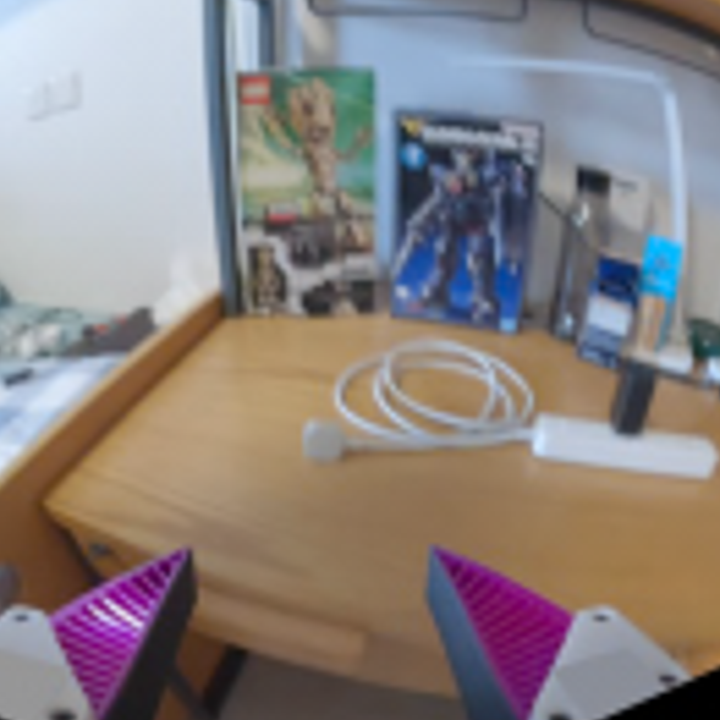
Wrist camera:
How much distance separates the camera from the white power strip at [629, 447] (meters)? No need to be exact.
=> That's 0.42 m.
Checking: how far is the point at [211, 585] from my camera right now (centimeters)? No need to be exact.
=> That's 33 cm.
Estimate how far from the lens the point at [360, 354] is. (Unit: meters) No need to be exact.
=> The depth is 0.62 m.
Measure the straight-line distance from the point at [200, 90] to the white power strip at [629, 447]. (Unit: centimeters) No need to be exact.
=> That's roughly 87 cm.
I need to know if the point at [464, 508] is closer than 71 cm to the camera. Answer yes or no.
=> Yes
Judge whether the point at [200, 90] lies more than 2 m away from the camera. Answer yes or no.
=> No
